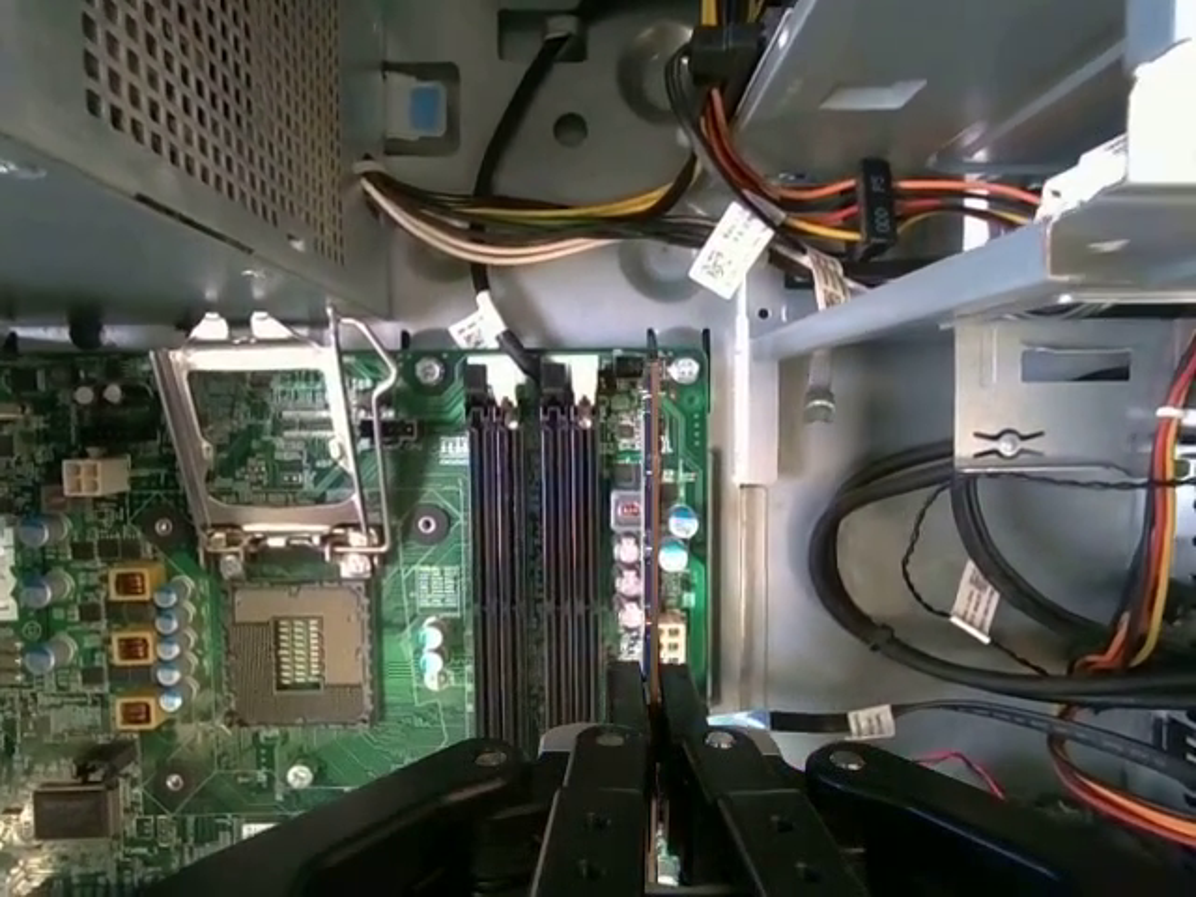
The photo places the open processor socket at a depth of 8.3 inches.
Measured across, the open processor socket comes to 1.6 inches.
